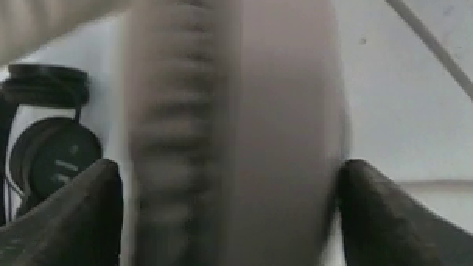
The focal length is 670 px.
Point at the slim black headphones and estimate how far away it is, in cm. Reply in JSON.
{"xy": [55, 151], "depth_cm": 50.9}
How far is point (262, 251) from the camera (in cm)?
12.6
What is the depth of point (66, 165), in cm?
51.8
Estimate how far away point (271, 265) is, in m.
0.128
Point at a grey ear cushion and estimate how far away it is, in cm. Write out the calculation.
Position in the image: (170, 84)
Opposite edges: (128, 142), (215, 143)
Size in the image = √((215 - 128)² + (143 - 142)²) = 87 px
True size ≈ 1.6 cm
Distance from the camera = focal length · true size / size in the image = 670 · 1.6 / 87 = 12.3 cm
